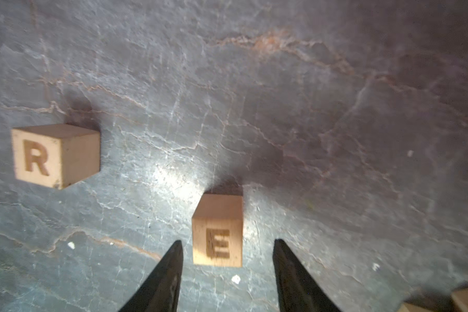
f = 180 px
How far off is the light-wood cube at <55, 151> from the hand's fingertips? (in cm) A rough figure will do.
12 centimeters.
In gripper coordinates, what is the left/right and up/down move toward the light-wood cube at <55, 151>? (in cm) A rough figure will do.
Left 10 centimeters, then up 4 centimeters.
